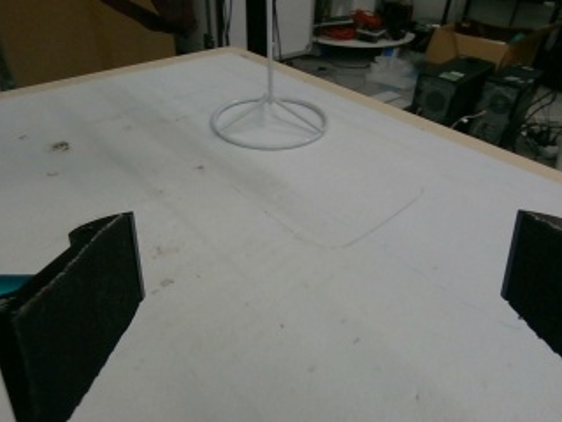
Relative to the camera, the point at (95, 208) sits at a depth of 0.318 meters.
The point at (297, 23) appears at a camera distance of 2.463 meters.
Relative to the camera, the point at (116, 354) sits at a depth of 0.214 meters.
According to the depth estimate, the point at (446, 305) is 0.246 meters from the camera.
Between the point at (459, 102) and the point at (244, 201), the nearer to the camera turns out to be the point at (244, 201).
